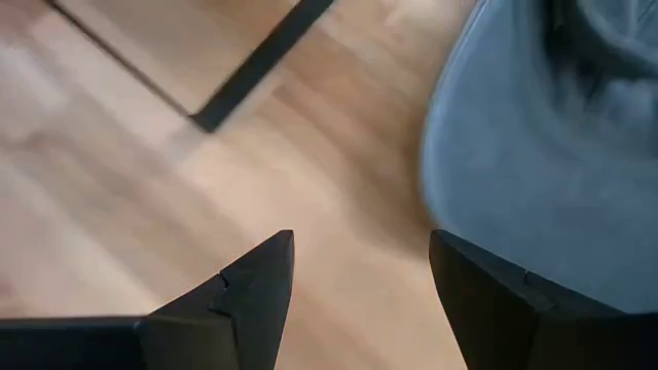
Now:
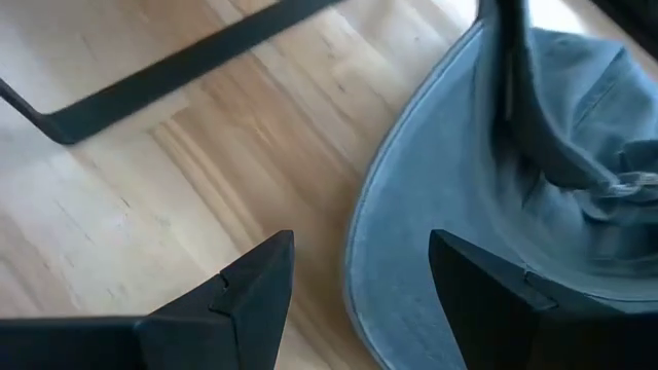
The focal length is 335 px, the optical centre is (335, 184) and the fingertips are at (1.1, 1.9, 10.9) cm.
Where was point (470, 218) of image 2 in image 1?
[529, 134]
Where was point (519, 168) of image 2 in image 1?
[580, 71]
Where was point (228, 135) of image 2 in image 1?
[314, 99]
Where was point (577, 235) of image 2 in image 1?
[646, 121]
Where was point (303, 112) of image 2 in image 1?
[368, 67]
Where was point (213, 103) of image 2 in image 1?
[297, 76]
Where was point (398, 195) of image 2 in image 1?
[458, 125]
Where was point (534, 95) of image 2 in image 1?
[575, 0]
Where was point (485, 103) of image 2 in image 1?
[533, 18]
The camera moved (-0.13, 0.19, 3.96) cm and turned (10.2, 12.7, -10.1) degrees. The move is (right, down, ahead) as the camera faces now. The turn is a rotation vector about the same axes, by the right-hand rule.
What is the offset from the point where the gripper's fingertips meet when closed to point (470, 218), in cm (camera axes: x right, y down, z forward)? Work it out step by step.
In image 1: (529, 134)
Lens distortion: small
With the camera's turn undone = (529, 134) rotated by (-10.2, -12.7, 10.1) degrees = (440, 221)
Parallax in x = 440 - 470 = -30 px
Pixels from centre = 440 - 335 = 105 px
Depth = (focal length * move right - pixels from centre * move ahead) / parallax = (335 * (-0.13) - 105 * 3.96) / (-30) = (-43.55 - 415.8) / (-30) = -459.35 / (-30) = 15.3 cm
Right of the camera = (x - centre x) * depth / focal length = (470 - 335) * 15.3 / 335 = 6.2 cm
Down from the camera = (y - centre y) * depth / focal length = (218 - 184) * 15.3 / 335 = 1.6 cm
From the fingertips = (right, down, depth) - fingertips = (6.2, 1.6, 15.3) - (1.1, 1.9, 10.9) = (5.1, -0.3, 4.4) cm
Would closing now pinch that exact spot? no
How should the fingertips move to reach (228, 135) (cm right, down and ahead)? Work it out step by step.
In image 1: (314, 99)
Lens distortion: small
With the camera's turn undone = (314, 99) rotated by (-10.2, -12.7, 10.1) degrees = (249, 150)
Parallax in x = 249 - 228 = 21 px
Pixels from centre = 249 - 335 = -86 px
Depth = (focal length * move right - pixels from centre * move ahead) / parallax = (335 * (-0.13) - (-86) * 3.96) / 21 = (-43.55 - (-340.56)) / 21 = 297.01 / 21 = 14.1 cm
Right of the camera = (x - centre x) * depth / focal length = (228 - 335) * 14.1 / 335 = -4.5 cm
Down from the camera = (y - centre y) * depth / focal length = (135 - 184) * 14.1 / 335 = -2.1 cm
From the fingertips = (right, down, depth) - fingertips = (-4.5, -2.1, 14.1) - (1.1, 1.9, 10.9) = (-5.6, -4.0, 3.2) cm
Would closing now pinch that exact spot? no
